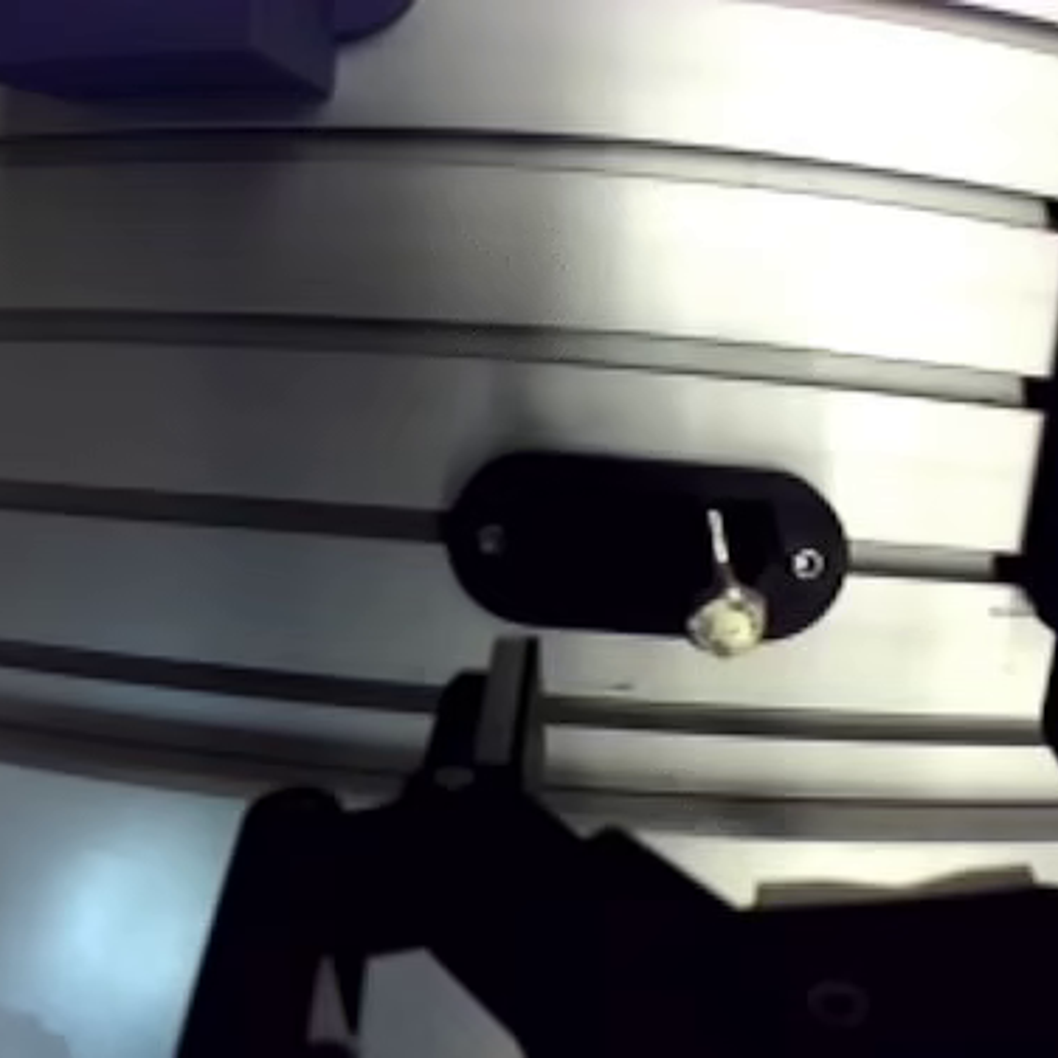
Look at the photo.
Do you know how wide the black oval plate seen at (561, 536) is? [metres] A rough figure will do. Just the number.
0.04

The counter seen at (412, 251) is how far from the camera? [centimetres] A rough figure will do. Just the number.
27

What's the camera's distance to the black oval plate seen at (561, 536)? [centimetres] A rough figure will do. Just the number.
28

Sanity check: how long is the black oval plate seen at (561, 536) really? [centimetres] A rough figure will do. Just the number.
11

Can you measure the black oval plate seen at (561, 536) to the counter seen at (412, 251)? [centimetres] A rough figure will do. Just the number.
8

